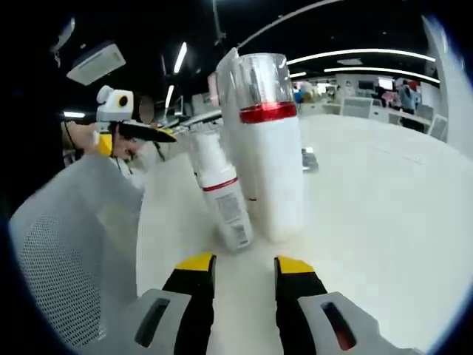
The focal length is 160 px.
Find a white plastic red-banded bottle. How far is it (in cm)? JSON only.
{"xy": [263, 88], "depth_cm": 9.2}
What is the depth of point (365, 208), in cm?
15.9
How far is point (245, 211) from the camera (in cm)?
13.2
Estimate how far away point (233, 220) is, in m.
0.13
